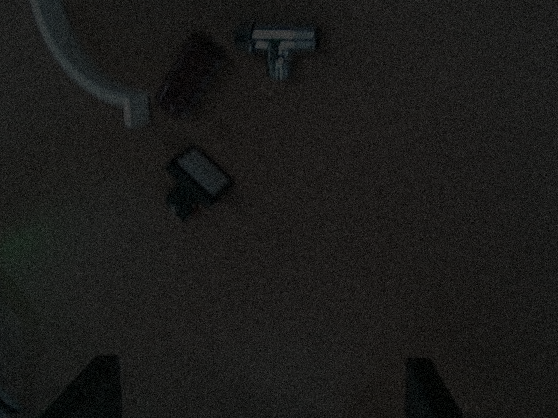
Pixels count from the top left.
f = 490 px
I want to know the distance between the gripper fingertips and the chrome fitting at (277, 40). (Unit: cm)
Something like 23.3 cm.
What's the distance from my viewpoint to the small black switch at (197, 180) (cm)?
Depth: 38.6 cm.
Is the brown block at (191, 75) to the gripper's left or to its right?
It's left for the brown block at (191, 75).
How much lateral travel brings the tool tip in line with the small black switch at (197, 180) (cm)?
6.6 cm left, more or less.
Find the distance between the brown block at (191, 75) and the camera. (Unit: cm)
Looks like 35.2 cm.
